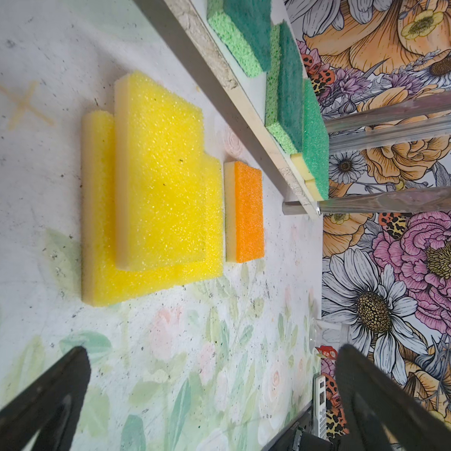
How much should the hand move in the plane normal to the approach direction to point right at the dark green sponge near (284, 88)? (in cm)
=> The gripper should go 7.7 cm to the right and 8.2 cm up.
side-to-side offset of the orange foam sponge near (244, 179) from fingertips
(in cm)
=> Close to 4.1 cm to the right.
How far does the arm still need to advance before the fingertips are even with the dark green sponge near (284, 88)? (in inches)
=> About 9.0 in, forward only.
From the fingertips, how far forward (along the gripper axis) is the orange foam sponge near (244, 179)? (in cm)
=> Something like 24.0 cm.
